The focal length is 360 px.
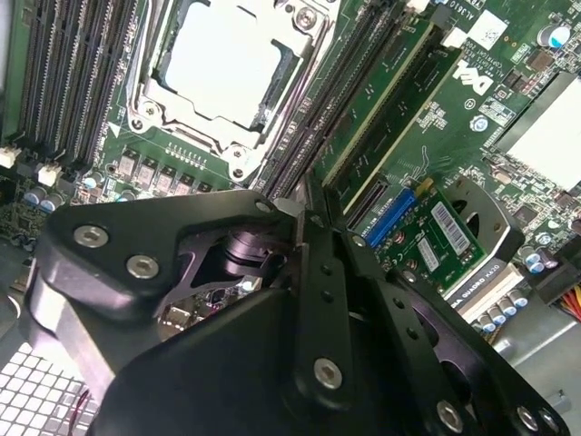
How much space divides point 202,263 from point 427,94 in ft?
0.353

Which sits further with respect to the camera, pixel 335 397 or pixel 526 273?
pixel 526 273

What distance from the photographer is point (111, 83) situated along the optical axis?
17.0 centimetres

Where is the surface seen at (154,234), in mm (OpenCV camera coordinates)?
(-31, 4, 83)

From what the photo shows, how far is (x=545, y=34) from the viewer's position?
0.501ft

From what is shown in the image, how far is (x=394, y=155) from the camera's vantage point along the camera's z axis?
187mm

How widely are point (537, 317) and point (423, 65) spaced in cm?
18.2

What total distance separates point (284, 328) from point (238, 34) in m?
0.128

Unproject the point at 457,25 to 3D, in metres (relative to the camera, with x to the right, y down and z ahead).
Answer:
(0.073, -0.082, 0.155)

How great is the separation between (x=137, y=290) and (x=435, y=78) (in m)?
0.132

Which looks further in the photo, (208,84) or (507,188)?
(507,188)

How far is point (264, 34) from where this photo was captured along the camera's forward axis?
0.152 m

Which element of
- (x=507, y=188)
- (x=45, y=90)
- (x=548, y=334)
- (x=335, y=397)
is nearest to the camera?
(x=335, y=397)

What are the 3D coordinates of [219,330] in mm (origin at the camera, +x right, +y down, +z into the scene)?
(-14, 23, 71)

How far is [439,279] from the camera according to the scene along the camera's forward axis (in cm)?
14.7

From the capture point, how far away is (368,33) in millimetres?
156

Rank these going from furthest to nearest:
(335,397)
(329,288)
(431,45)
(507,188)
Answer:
(507,188)
(431,45)
(329,288)
(335,397)

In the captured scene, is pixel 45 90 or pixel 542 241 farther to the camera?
pixel 542 241

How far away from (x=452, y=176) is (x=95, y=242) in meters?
0.176

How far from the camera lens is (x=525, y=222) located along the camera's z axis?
0.206 metres

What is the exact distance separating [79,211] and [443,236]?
5.42 inches

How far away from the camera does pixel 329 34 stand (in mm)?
156

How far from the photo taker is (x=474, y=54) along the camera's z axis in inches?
6.32
